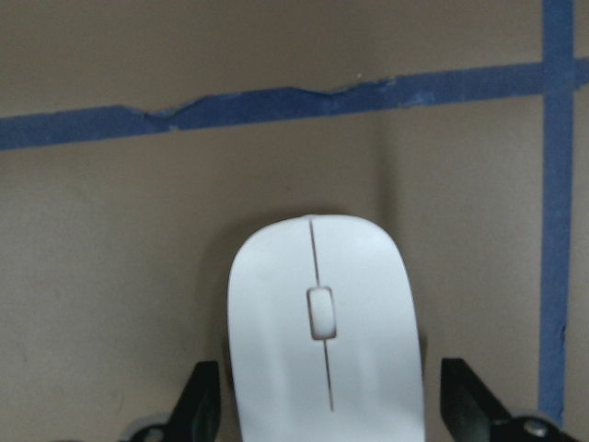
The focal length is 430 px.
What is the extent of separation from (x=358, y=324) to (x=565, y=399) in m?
0.094

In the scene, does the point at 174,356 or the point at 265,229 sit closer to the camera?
the point at 265,229

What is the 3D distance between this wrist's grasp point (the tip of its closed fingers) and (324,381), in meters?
0.035

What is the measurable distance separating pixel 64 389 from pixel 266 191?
10.2cm

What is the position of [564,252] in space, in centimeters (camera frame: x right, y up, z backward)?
(9.1, -1.1, -14.5)

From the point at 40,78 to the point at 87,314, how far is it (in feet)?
0.255

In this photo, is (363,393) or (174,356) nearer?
(363,393)

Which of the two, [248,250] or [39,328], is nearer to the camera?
[248,250]

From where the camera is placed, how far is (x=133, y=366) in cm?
15.1

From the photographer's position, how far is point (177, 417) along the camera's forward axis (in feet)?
0.374

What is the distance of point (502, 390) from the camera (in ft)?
0.511

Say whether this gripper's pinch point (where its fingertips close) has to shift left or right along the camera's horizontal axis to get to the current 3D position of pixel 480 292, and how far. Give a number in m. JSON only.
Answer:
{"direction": "right", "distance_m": 0.052}

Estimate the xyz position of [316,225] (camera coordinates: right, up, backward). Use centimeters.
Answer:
(0.6, -0.1, -12.8)

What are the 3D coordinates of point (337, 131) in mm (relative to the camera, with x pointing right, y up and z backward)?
(13, 28, -136)

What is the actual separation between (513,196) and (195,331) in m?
0.116

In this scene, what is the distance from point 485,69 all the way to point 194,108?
0.299ft

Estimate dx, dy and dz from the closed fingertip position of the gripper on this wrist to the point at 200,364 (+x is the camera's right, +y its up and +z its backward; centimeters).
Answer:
(-4.5, 0.8, 1.3)

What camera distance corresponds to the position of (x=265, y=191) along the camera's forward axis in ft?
0.457

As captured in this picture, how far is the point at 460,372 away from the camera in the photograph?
0.446 ft

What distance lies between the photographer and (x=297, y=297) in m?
0.125

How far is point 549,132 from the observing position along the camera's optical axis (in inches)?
5.39

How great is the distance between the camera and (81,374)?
5.96 inches

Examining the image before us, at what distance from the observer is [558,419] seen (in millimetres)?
158

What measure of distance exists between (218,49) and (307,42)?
0.027 metres
